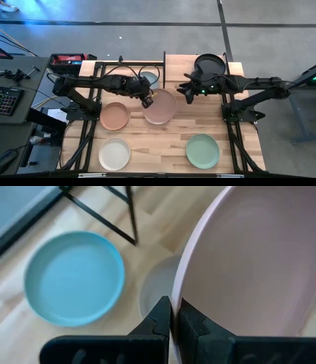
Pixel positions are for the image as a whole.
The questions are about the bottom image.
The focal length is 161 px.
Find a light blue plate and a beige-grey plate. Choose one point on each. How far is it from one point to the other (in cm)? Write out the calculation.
Light blue plate: pixel (74, 277), depth ≈ 32.0 cm
Beige-grey plate: pixel (155, 291), depth ≈ 32.6 cm
Gap across the image ≈ 16.6 cm
Depth gap = 32.6 − 32.0 = 0.6 cm
Straight-line distance = √(gap across the image² + depth gap²) = √(16.6² + 0.6²) = 16.6 cm
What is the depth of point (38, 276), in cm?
31.1
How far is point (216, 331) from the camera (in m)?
0.06
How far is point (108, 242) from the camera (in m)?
0.33
